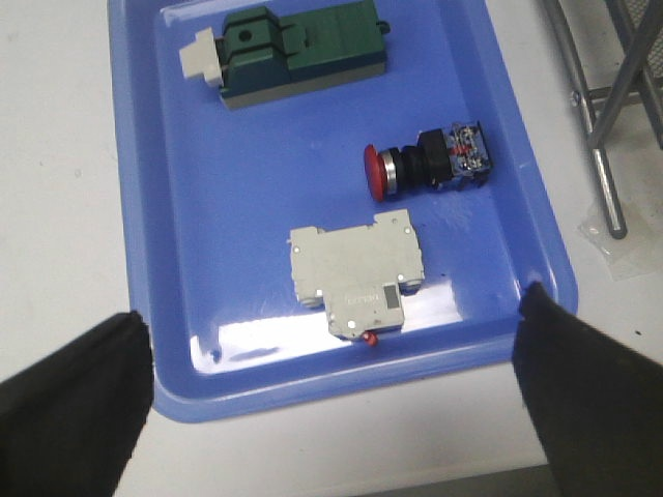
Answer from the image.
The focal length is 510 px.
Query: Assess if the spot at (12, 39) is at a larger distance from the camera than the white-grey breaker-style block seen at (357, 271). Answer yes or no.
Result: yes
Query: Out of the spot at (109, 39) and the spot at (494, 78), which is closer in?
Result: spot at (494, 78)
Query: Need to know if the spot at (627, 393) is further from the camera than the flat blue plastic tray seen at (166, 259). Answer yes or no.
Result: no
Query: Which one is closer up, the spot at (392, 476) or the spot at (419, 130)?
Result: spot at (392, 476)
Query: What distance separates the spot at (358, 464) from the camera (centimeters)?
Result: 30
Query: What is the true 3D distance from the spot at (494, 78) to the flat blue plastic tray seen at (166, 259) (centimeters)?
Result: 24
